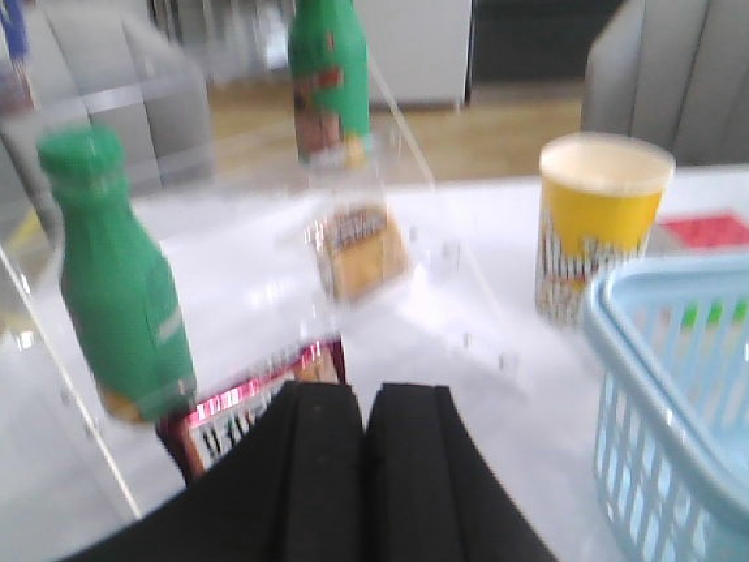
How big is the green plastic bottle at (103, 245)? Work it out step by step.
Real size ≈ 18.9 cm
Opposite edges: (66, 131), (161, 417)
Apparent size = √((161 − 66)² + (417 − 131)²) = 301 px
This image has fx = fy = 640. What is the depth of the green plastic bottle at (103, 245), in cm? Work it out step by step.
Distance = focal length × real size ÷ apparent size = 640 × 18.9 ÷ 301 = 40.2 cm
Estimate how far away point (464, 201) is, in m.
0.908
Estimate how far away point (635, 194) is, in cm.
55.4
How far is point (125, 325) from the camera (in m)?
0.388
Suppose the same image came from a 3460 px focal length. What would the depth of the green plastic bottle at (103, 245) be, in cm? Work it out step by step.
Distance = focal length × real size ÷ apparent size = 3460 × 18.9 ÷ 301 = 217.3 cm
